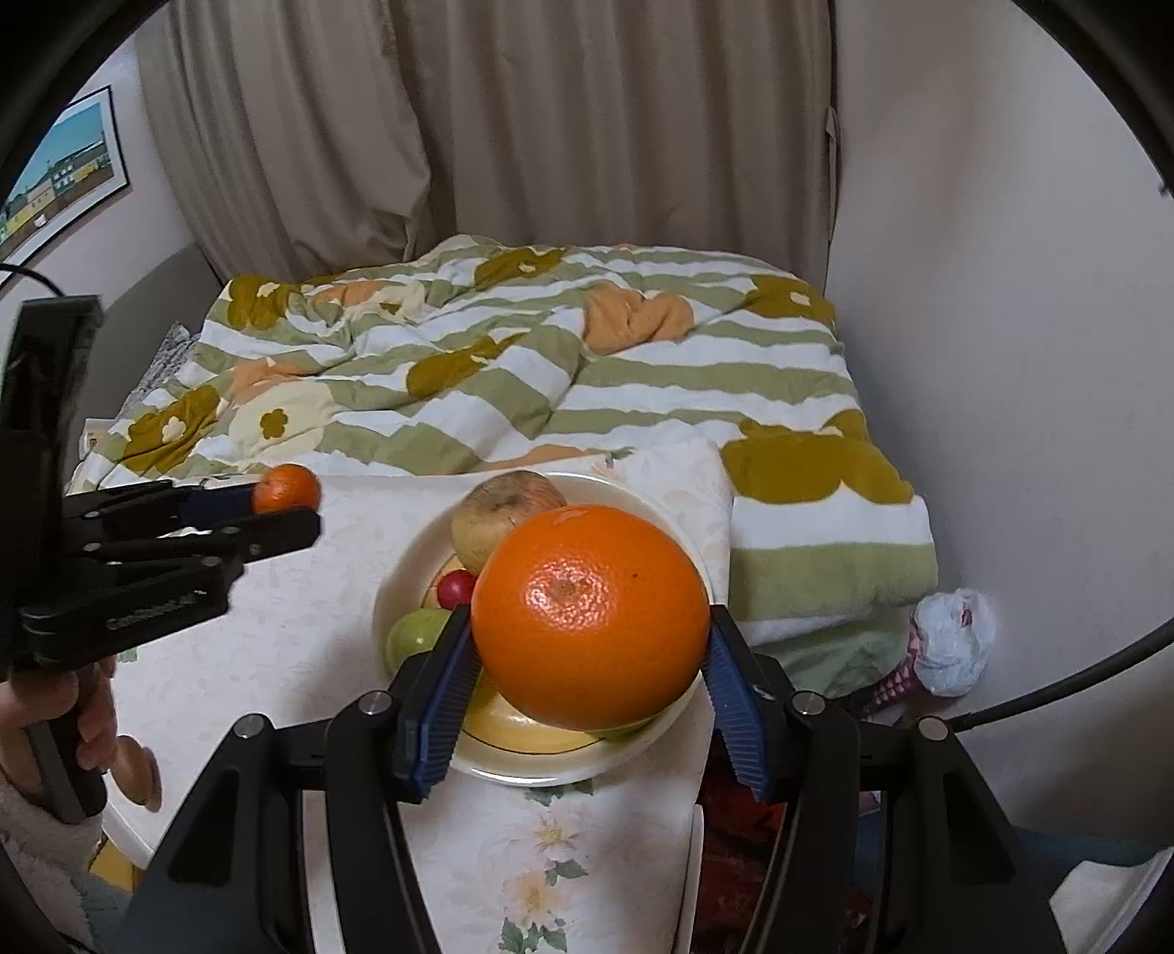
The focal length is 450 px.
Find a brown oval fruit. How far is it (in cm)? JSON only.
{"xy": [511, 498], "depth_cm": 25.0}
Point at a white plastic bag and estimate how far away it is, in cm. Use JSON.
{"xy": [955, 624], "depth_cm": 46.2}
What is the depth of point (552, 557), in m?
0.10
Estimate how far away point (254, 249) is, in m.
1.09
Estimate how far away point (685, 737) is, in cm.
21.1
